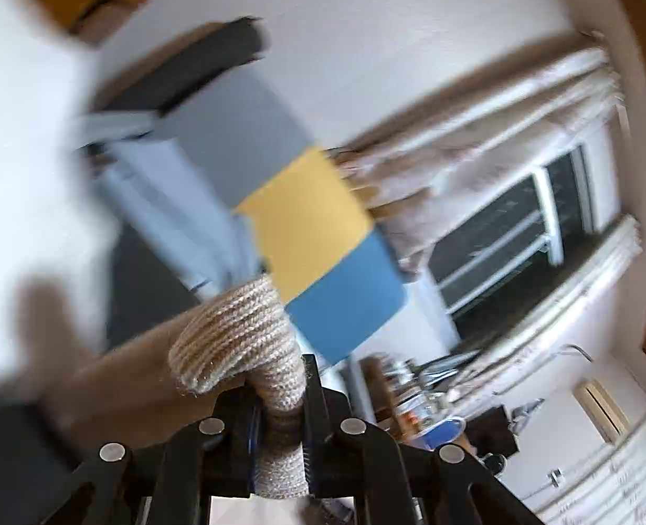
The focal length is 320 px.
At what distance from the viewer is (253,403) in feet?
0.283

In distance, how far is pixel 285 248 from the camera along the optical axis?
104.9cm

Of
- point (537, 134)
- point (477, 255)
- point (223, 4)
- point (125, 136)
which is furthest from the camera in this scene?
point (477, 255)

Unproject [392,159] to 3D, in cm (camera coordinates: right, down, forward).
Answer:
(27.1, -38.9, 116.6)

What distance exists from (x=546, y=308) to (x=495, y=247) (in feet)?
1.730

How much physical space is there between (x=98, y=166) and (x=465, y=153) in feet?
3.885

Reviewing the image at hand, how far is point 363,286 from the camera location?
120.8 cm

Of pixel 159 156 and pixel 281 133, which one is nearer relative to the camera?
pixel 159 156

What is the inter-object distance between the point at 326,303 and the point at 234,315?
109.3 centimetres

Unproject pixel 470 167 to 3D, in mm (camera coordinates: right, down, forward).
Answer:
(585, -368, 1132)

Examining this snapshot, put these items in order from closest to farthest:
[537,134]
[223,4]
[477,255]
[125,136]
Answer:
[125,136] < [223,4] < [537,134] < [477,255]

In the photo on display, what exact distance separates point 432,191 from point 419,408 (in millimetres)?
1093

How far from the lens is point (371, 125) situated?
3.904 ft

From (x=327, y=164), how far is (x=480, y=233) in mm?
1056

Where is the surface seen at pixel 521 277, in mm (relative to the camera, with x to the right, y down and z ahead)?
(1358, 85, 1893)

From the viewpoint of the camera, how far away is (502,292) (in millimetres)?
1929

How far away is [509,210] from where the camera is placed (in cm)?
160.9

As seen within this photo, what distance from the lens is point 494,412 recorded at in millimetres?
2215

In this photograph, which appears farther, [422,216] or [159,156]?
[422,216]

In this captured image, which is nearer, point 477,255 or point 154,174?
point 154,174

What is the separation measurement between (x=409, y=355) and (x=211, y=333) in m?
1.826

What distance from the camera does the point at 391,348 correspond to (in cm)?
170.7

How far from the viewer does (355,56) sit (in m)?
1.064
